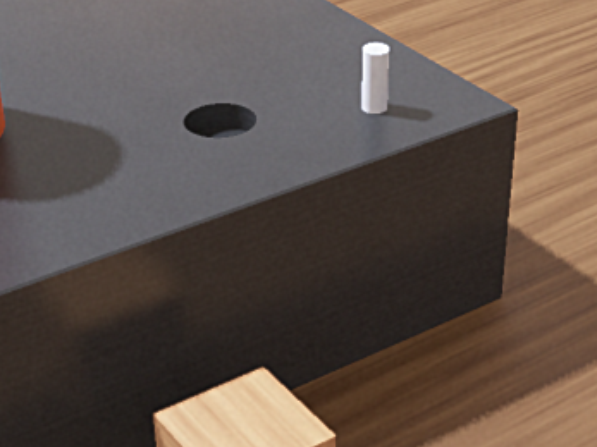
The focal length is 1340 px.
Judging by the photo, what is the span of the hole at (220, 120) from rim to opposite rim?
1.6 cm
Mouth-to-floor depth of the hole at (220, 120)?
0.6 cm
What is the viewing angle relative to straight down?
57°
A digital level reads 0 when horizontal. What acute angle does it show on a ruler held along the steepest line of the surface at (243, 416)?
0°
